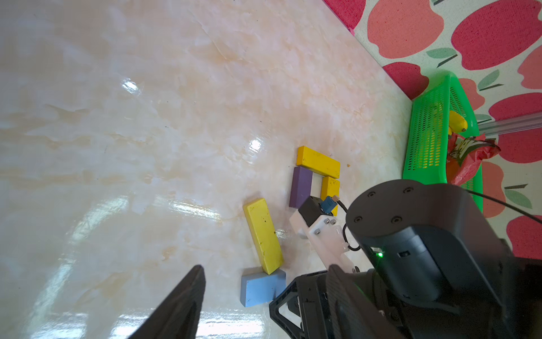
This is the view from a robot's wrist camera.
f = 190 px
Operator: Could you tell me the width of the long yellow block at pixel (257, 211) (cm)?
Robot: 3.1 centimetres
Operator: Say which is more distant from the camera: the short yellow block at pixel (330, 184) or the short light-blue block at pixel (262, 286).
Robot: the short yellow block
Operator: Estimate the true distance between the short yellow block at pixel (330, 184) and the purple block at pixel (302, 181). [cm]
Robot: 6.6 centimetres
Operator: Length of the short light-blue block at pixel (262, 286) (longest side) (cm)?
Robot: 5.9 centimetres
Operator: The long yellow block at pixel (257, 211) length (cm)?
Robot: 8.8 centimetres
